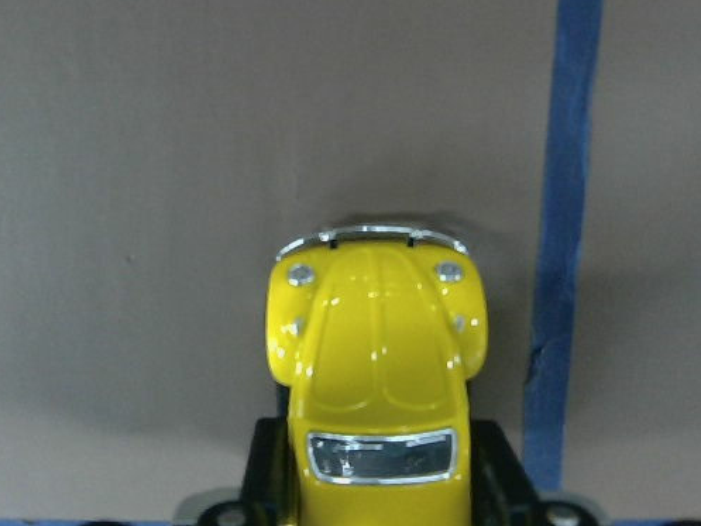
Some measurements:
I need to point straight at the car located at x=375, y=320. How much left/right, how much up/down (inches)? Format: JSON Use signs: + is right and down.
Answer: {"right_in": -0.1, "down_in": -1.5}
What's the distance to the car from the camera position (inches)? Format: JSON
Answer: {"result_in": 5.5}
